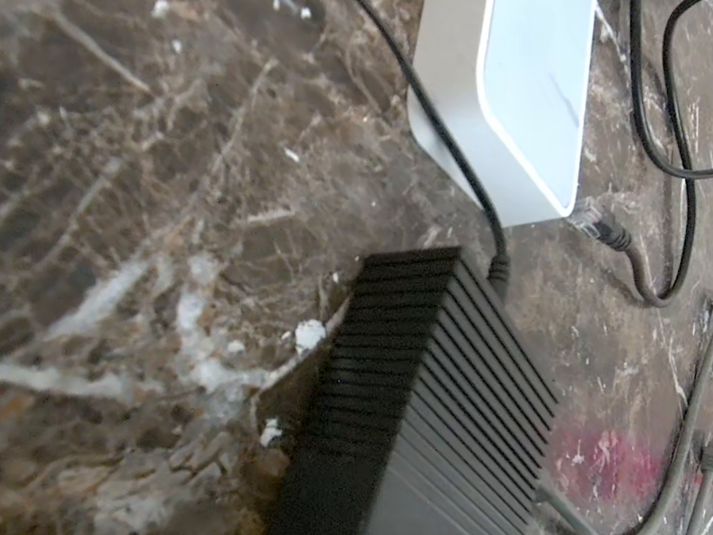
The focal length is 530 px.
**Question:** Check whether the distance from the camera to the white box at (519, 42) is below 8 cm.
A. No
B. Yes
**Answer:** A

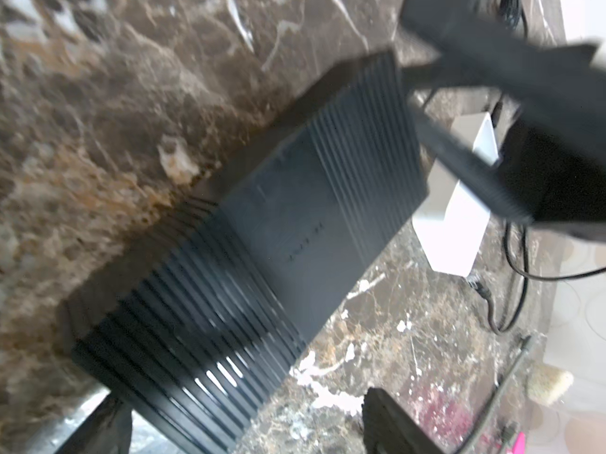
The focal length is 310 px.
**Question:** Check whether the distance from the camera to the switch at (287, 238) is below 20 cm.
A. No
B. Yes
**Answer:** B

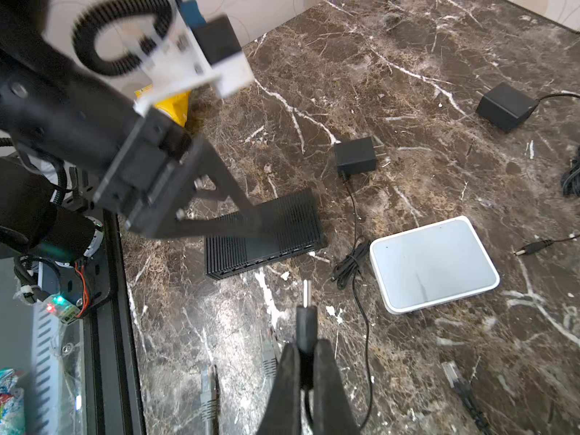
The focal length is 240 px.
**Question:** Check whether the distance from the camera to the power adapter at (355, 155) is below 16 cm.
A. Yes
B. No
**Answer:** B

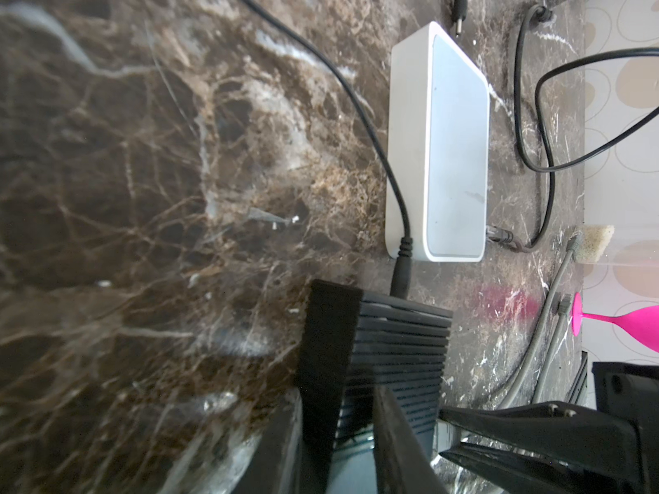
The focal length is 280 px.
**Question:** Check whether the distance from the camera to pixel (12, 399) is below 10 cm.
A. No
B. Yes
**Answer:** B

